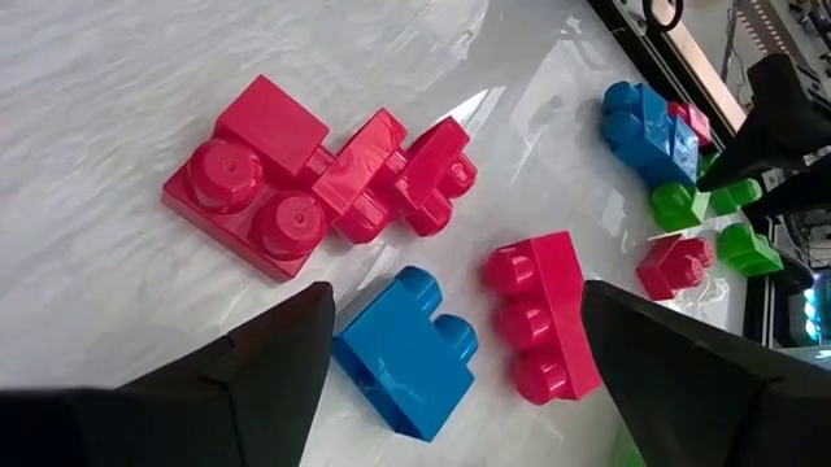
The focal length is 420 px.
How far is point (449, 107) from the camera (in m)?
0.286
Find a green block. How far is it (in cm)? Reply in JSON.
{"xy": [745, 252], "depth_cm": 42.3}
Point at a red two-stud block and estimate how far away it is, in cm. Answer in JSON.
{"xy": [261, 188], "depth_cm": 18.1}
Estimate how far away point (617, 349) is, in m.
0.090
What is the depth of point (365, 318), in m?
0.181
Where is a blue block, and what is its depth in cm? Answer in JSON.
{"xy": [403, 354], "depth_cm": 18.5}
